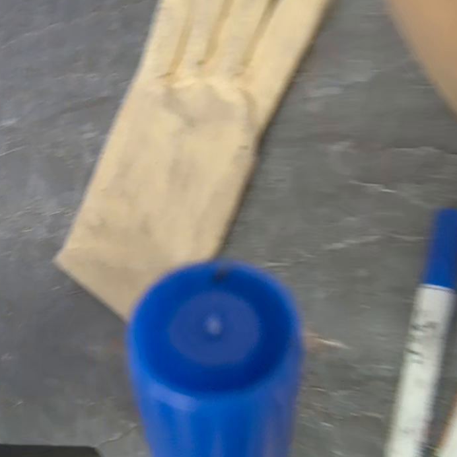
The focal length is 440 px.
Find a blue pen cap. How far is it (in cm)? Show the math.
Pixel: (443, 266)
Opposite edges: (438, 286), (453, 208)
Span in pixels = √((453 − 438)² + (286 − 208)²) = 79 px
Physical span ≈ 3.4 cm
Distance from the camera = focal length × physical span ÷ span in pixels = 440 × 3.4 ÷ 79 = 18.9 cm
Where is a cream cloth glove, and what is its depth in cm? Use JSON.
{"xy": [227, 41], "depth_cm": 29.2}
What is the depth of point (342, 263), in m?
0.23
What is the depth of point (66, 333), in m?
0.34
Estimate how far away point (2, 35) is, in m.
0.48
